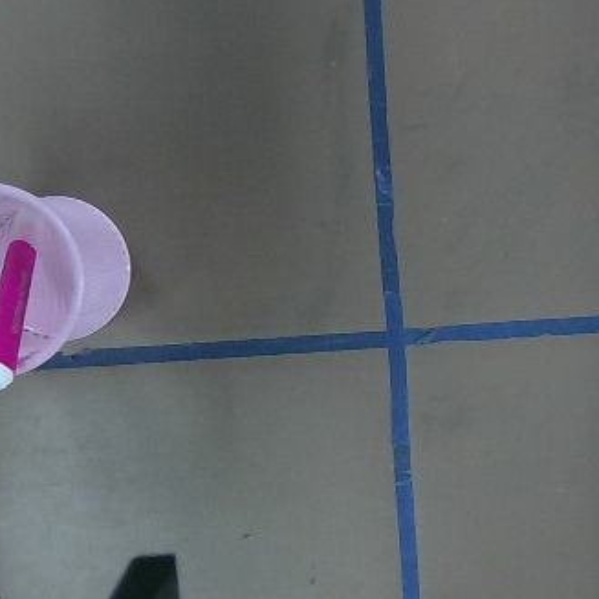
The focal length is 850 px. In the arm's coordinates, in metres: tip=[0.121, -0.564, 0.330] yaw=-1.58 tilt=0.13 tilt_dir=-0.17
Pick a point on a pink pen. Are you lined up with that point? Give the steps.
Pink pen: at (4, 336)
Spot straight below the gripper: (380, 369)
Gap right in the picture: about -0.175 m
Gap up in the picture: about 0.030 m
Picture right, in the arm's axes = (cos(yaw), sin(yaw)) = (cos(-1.58), sin(-1.58)) = (-0.009, -1.000)
Picture up, in the arm's axes = (-sin(yaw), cos(yaw)) = (1.000, -0.009)
Move = gap right * picture right + gap up * picture up = -0.175 * (-0.009, -1.000) + 0.030 * (1.000, -0.009) = (0.032, 0.175) m
Target = tip + move = (0.121, -0.564) + (0.032, 0.175) = (0.153, -0.389) m
Length of the move = sqrt(0.032^2 + 0.175^2) = 0.178 m
Lined up (within 0.02 m)? 0.178 >= 0.02, so no
